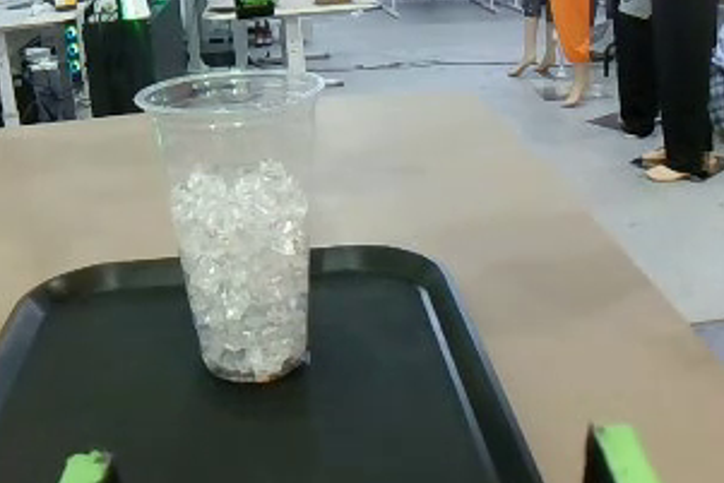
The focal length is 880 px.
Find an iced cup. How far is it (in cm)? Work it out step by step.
Position in the image: (241, 217)
Edge pixels: (219, 375), (231, 70)
Span in pixels = sqrt((231 - 219)^2 + (375 - 70)^2) = 305 px
Physical span: about 15.2 cm
Depth = focal length * physical span / span in pixels = 880 * 15.2 / 305 = 43.9 cm
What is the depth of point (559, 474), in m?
0.332
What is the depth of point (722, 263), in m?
2.473
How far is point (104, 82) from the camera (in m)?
2.995
